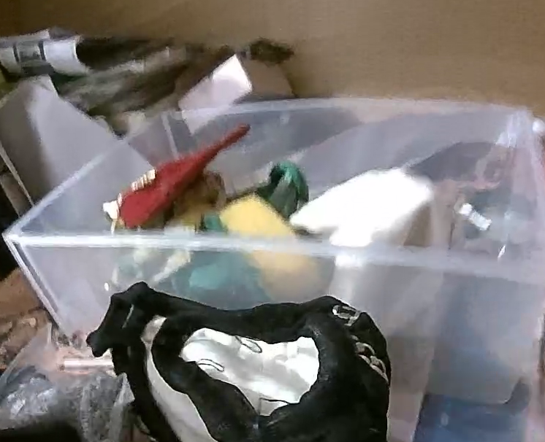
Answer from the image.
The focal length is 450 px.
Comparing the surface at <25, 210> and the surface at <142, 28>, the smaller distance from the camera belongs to the surface at <25, 210>.
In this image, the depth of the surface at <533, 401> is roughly 14.8 cm.
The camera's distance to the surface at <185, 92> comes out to 37.8 cm.
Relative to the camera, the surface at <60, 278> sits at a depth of 22.2 cm.
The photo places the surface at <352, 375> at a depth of 9.7 cm.
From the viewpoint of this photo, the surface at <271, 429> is 9.1 cm away.
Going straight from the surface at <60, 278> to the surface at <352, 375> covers 18.2 cm.
